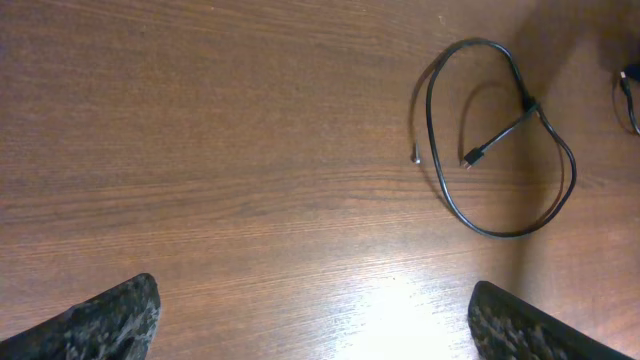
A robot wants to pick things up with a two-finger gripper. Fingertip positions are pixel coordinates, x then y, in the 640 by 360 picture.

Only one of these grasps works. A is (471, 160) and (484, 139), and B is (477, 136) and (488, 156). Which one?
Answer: B

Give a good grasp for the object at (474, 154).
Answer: [[472, 139], [484, 160]]

